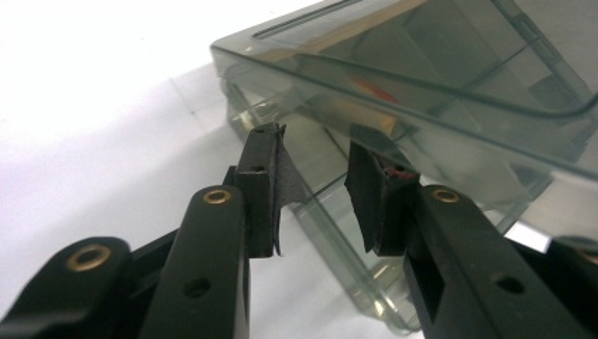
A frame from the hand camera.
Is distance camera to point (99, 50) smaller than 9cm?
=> no
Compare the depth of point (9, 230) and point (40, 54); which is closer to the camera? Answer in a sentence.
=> In the depth comparison of point (9, 230) and point (40, 54), the closer one is point (9, 230).
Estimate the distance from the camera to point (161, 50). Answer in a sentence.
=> The camera sees point (161, 50) at a depth of 16.8cm.
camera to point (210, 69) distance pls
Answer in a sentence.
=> The scene depth at point (210, 69) is 17.2cm.
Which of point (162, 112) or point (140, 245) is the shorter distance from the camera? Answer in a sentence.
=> Looking at point (162, 112) and point (140, 245), what sits nearer the lens is point (140, 245).
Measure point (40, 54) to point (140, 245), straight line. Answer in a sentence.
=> The distance from point (40, 54) to point (140, 245) is 10.8cm.
